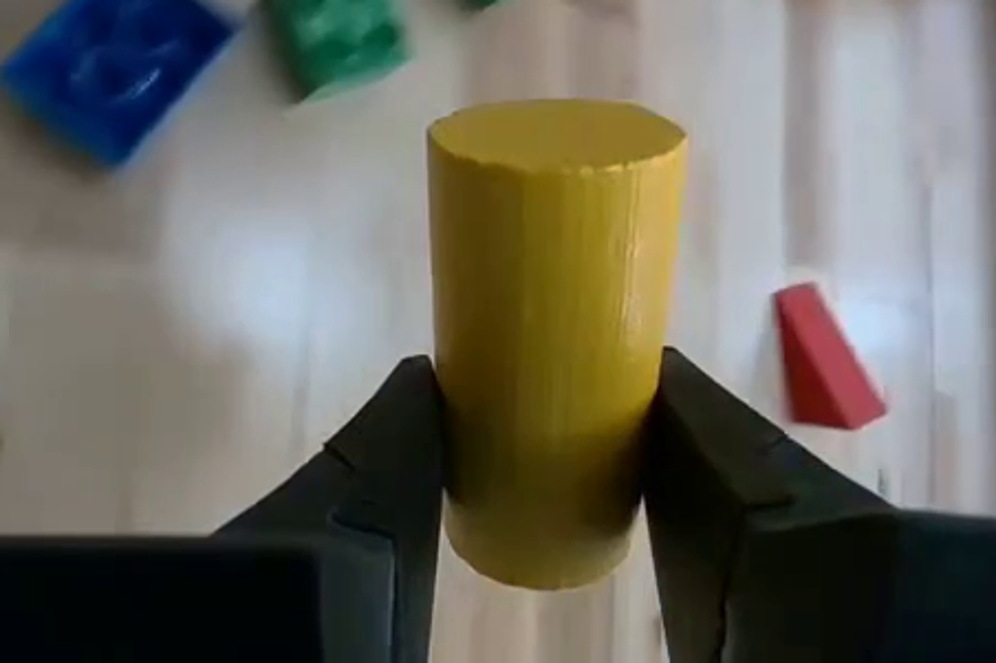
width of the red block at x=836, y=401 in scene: 1.2 inches.
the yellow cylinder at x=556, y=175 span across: 1.0 inches.
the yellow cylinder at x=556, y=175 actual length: 2.5 inches.
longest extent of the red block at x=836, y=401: 2.4 inches.
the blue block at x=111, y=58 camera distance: 6.6 inches.
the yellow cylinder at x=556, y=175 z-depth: 2.8 inches.
